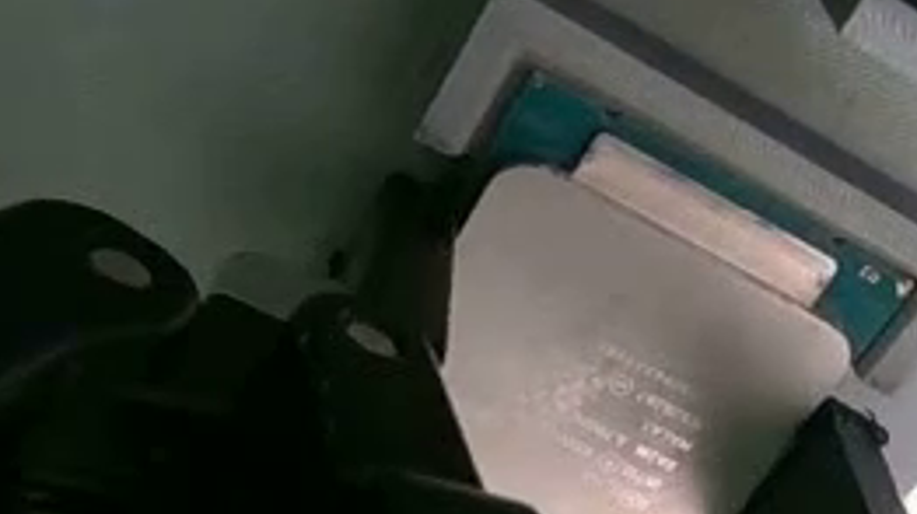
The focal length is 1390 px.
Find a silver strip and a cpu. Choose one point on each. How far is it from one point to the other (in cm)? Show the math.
Silver strip: pixel (705, 236), depth ≈ 14.0 cm
Cpu: pixel (614, 414), depth ≈ 14.6 cm
Offset across the image ≈ 2.0 cm
Depth offset = 14.6 − 14.0 = 0.6 cm
Total distance = √(offset across the image² + depth offset²) = √(2.0² + 0.6²) = 2.1 cm
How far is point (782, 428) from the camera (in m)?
0.15
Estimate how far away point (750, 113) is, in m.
0.14
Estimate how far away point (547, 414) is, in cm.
14.6
